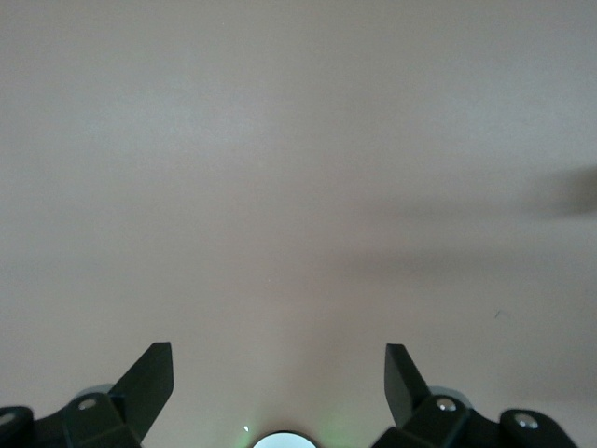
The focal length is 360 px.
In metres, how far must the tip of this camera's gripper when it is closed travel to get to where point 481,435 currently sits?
0.089

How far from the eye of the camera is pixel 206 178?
608mm

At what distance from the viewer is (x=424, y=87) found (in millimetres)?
575

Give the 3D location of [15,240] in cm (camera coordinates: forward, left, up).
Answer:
(63.3, 50.6, -2.2)

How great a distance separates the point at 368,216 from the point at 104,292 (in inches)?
19.39

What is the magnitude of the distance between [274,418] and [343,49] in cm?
67.2

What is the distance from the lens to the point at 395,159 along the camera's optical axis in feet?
1.960

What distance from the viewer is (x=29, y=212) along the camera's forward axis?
0.623m

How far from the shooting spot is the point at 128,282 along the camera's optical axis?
64.5 cm

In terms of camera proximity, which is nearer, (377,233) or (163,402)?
(163,402)

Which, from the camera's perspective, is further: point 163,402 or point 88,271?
point 88,271

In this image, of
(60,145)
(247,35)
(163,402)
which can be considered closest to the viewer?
(163,402)

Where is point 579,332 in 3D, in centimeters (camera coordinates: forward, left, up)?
(65.1, -50.5, -19.0)

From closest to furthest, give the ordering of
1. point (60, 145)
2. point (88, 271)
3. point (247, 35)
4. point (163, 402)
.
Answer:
point (163, 402), point (247, 35), point (60, 145), point (88, 271)

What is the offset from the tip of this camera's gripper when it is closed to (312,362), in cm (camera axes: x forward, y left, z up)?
(50.6, -3.0, -18.7)

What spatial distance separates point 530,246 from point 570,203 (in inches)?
3.76

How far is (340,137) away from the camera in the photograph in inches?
23.31

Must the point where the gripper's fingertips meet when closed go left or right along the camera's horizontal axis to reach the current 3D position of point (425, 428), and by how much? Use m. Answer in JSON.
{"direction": "right", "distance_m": 0.043}

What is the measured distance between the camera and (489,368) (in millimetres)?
666

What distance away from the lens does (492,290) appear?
63.8cm

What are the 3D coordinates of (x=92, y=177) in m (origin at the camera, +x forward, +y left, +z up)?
(0.610, 0.355, 0.085)

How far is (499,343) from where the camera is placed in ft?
2.153

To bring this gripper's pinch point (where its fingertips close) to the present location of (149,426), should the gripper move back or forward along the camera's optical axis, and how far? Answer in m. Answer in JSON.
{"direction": "back", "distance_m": 0.035}

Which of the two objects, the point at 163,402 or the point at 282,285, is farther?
the point at 282,285

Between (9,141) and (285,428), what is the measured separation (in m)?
0.711

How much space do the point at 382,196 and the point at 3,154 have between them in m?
0.644

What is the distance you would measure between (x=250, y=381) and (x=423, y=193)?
465 millimetres
